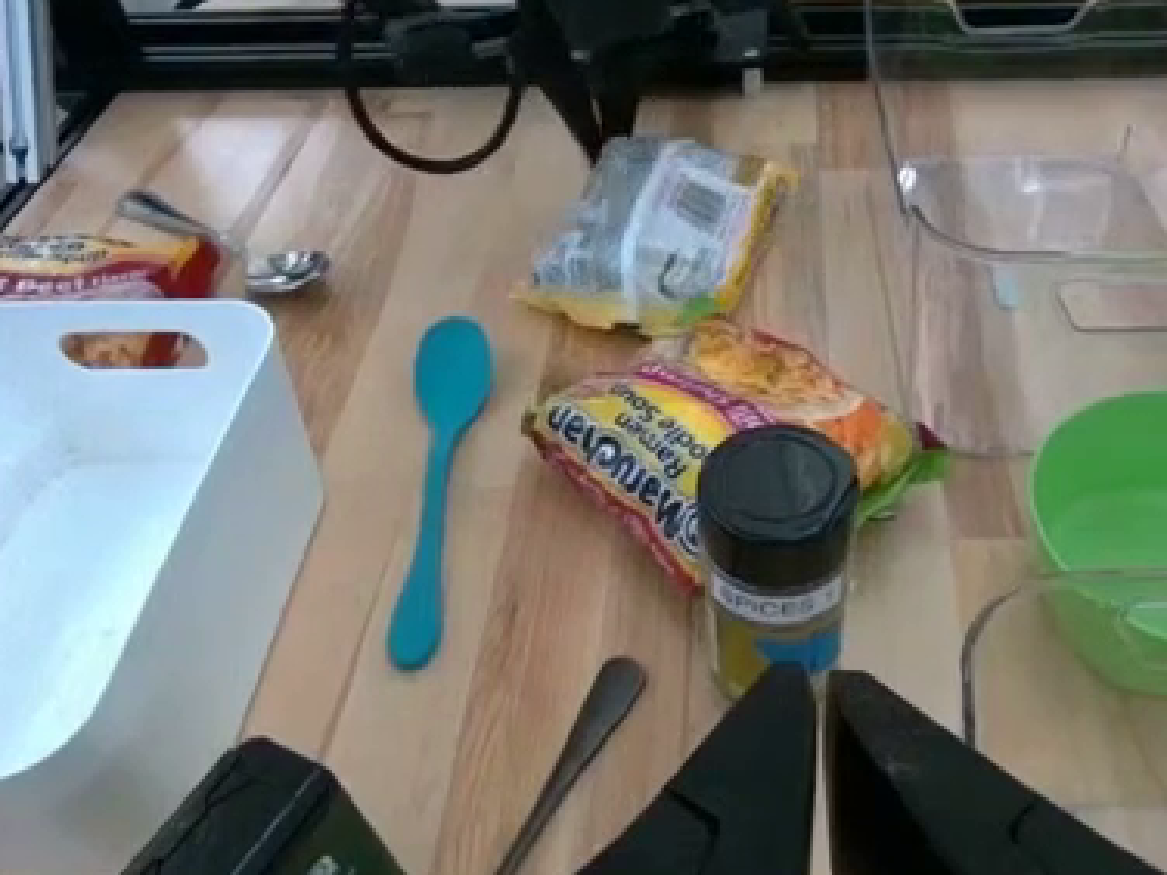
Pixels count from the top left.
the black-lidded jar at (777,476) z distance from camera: 10.8 inches
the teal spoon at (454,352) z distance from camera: 17.9 inches
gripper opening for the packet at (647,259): 3.6 inches
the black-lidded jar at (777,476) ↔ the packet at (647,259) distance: 9.2 inches
